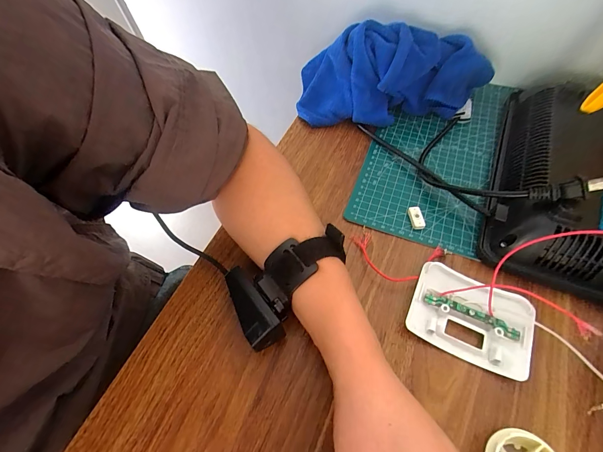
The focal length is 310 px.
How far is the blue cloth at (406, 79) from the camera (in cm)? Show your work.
Edges: (300, 73), (494, 73)
True size: about 24.7 cm
Size in the image = 494 - 300 = 194 px
Depth = focal length * true size / size in the image = 310 * 24.7 / 194 = 39.5 cm
